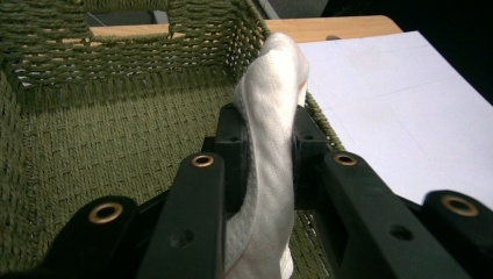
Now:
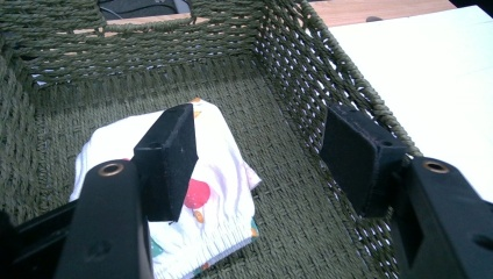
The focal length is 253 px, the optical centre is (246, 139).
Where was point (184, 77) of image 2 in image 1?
[161, 83]
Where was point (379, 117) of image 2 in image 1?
[318, 122]
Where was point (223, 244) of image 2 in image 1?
hidden
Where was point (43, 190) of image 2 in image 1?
[30, 180]
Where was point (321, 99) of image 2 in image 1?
hidden
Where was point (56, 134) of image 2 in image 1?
[41, 131]
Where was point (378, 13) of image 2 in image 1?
[336, 32]
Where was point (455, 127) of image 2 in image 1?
[393, 133]
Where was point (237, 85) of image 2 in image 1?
[209, 92]
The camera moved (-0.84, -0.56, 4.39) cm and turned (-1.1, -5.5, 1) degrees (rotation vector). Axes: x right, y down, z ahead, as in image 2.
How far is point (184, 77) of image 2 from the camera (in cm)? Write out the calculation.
Same point in image 1: (161, 83)
Lens distortion: small
Corrected for the turn = (161, 83) rotated by (1.1, 5.5, -1) degrees = (186, 81)
Parallax in y = 81 - 77 = 4 px, too small to triangulate
Estimated depth: about 30.4 cm
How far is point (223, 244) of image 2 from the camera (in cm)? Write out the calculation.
Same point in image 1: hidden, so can't triangulate
Estimated depth: about 19.5 cm
